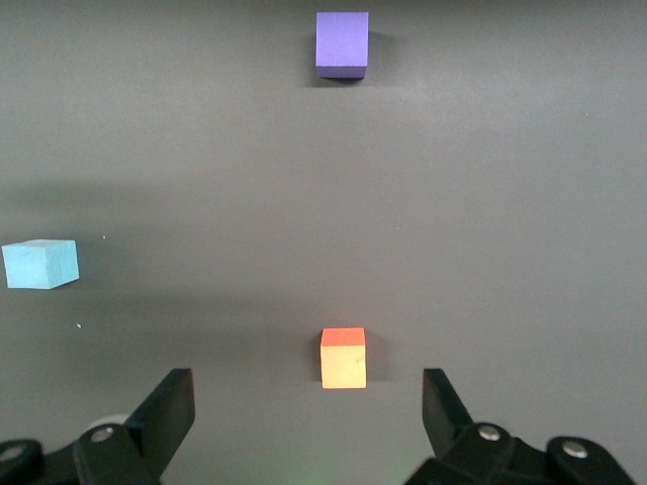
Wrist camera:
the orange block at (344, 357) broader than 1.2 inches yes
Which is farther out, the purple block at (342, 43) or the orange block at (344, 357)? the orange block
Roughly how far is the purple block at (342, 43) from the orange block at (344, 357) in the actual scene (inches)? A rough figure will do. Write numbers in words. fifteen inches
